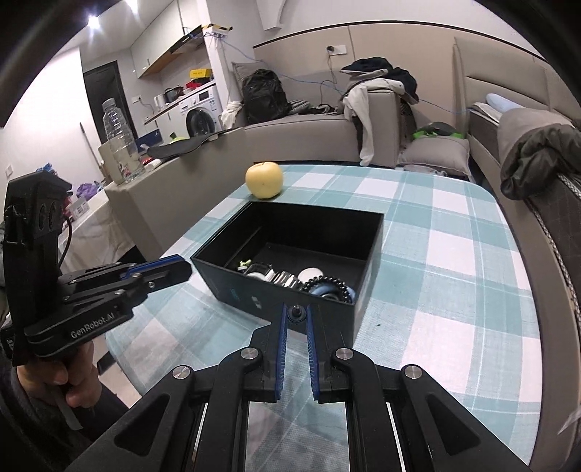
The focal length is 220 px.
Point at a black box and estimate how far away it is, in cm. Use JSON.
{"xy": [293, 238], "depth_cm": 29.5}
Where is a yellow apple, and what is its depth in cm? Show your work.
Location: (265, 176)
Opposite edges: (245, 180), (283, 180)
Size in the image = 283 − 245 = 38 px
True size ≈ 7.3 cm
Distance = focal length × true size ÷ size in the image = 220 × 7.3 ÷ 38 = 42.3 cm
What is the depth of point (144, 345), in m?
0.219
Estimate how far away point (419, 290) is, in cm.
21.9
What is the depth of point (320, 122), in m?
1.209
